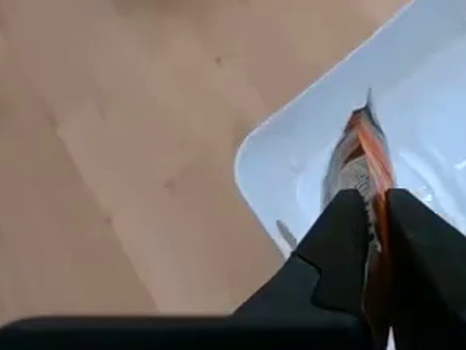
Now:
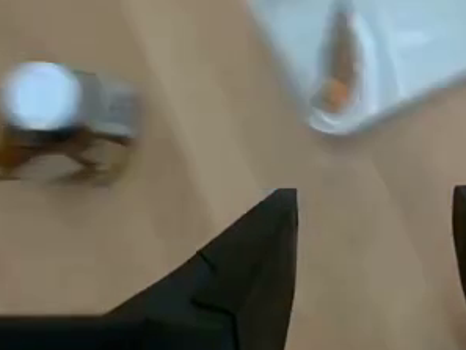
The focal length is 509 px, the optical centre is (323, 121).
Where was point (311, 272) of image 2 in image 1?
out of view
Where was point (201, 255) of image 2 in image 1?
on the gripper
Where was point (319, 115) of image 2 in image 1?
hidden
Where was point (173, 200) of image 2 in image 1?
out of view
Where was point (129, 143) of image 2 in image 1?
out of view
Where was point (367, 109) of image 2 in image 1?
hidden
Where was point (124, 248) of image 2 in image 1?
out of view
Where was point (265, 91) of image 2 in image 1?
hidden
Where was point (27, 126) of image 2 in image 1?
out of view
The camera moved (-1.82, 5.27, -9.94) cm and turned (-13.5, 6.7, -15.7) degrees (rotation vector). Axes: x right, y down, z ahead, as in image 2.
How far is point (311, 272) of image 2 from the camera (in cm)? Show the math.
In image 1: out of view, so can't triangulate
Depth by eye: about 41.1 cm
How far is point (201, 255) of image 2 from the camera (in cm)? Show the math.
In image 1: it moves with the camera, so can't triangulate
Depth by eye: about 7.2 cm
